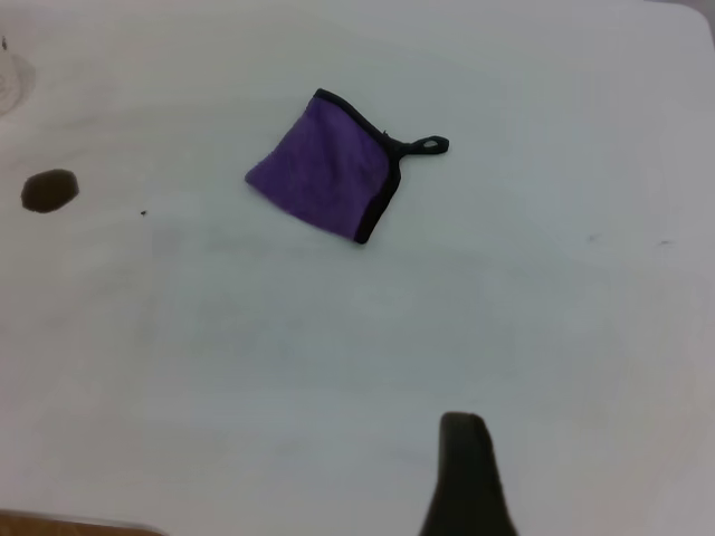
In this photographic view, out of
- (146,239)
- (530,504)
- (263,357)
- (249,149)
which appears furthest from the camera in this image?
(249,149)

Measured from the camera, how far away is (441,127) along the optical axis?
0.618 metres

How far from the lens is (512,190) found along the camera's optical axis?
58.3cm

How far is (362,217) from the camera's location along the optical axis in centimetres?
56.6

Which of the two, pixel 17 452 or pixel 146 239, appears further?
pixel 146 239

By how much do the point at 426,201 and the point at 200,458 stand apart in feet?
0.899

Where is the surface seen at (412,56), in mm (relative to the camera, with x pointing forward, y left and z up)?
(663, -60, 212)

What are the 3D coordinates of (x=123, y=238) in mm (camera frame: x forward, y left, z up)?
(554, 185, 29)

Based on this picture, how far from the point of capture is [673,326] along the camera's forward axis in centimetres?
52.0

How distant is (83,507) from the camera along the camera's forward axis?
17.68 inches

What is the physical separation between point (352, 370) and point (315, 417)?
4.4 centimetres

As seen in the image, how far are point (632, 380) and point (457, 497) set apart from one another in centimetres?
44.7

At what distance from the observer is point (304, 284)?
0.535 m

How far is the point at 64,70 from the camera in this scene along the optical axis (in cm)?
64.7

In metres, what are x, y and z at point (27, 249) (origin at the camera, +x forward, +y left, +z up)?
(0.548, 0.259, 0.019)

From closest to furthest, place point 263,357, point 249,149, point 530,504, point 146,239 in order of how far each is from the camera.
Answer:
point 530,504
point 263,357
point 146,239
point 249,149

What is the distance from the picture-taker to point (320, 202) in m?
0.574

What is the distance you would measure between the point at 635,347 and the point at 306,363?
0.245 metres

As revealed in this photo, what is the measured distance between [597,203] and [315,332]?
0.866ft

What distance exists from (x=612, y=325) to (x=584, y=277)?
0.044 metres

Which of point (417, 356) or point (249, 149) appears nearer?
point (417, 356)

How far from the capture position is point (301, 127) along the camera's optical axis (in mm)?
613
